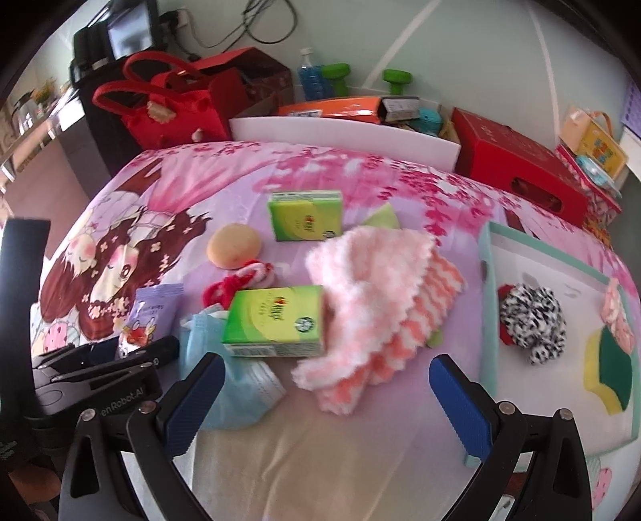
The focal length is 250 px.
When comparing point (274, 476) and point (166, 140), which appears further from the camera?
point (166, 140)

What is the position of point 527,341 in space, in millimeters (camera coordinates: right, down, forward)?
(151, 44, 134)

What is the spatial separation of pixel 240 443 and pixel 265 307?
0.096m

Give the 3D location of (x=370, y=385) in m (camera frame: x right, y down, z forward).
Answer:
(0.031, 0.070, 0.158)

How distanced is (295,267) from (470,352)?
0.546 feet

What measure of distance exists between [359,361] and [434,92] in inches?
26.43

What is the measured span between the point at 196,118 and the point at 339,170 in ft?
1.049

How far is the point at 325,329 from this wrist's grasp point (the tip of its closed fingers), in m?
0.025

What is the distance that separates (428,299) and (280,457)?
15.1 cm

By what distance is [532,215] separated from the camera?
26.4 centimetres

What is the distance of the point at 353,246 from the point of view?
172mm

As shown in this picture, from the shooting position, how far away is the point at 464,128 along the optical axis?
15.05 inches

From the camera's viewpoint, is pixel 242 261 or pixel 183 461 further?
pixel 242 261

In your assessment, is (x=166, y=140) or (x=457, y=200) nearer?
(x=457, y=200)

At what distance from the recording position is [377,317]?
0.474 ft

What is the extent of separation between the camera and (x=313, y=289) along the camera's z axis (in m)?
0.165

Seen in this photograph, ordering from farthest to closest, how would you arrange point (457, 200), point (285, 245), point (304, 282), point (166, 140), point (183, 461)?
point (166, 140), point (457, 200), point (285, 245), point (304, 282), point (183, 461)

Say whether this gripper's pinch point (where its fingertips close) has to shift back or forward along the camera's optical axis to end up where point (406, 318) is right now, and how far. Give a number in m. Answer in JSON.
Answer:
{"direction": "forward", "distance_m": 0.027}

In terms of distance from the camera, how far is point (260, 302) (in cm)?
16.0

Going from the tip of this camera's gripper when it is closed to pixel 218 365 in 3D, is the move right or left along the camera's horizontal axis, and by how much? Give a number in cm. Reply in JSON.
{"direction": "left", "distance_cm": 4.8}

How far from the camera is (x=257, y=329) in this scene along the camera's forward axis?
144 millimetres

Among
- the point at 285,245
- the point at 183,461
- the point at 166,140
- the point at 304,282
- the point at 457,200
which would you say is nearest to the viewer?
the point at 183,461

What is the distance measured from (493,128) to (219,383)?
64.4 cm

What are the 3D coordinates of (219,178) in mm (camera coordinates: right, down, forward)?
(-148, -147, 301)

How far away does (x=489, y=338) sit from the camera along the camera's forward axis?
0.521ft

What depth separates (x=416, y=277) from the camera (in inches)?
6.69

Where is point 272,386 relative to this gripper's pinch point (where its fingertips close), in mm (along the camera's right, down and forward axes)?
(-33, 26, 9)
